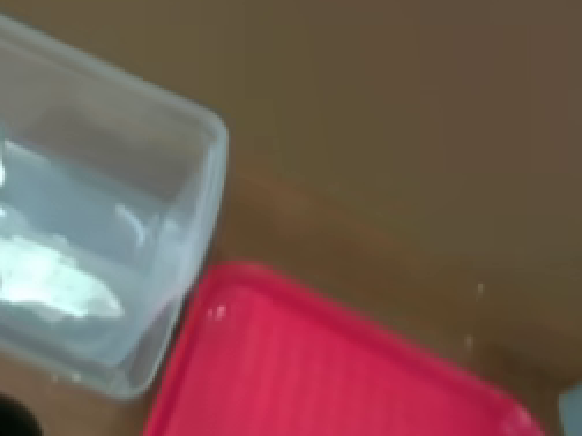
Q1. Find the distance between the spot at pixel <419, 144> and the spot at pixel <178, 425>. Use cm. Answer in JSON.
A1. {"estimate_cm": 34.9}

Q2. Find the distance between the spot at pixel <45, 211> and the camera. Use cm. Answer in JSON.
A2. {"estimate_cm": 53.4}

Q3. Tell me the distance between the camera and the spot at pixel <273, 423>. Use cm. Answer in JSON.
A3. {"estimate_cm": 50.7}

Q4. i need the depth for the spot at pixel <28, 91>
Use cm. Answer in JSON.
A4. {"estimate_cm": 53.7}

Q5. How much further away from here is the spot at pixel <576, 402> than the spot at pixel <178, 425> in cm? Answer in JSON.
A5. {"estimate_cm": 19.6}

